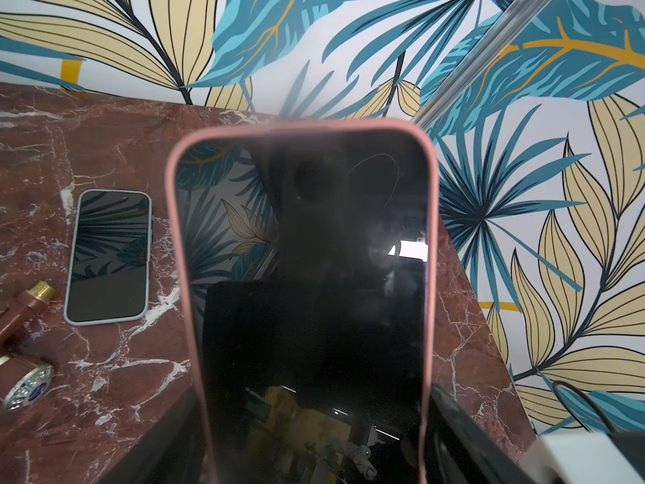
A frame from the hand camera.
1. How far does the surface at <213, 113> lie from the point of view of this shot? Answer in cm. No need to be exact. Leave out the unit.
45
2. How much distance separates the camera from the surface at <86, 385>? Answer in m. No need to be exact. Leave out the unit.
0.26
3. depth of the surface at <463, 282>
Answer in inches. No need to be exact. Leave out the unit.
22
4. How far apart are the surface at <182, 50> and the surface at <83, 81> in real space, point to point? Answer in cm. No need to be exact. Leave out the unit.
15
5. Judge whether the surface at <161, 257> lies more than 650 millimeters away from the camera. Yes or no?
no
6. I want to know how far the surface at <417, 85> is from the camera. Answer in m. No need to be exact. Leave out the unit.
0.60
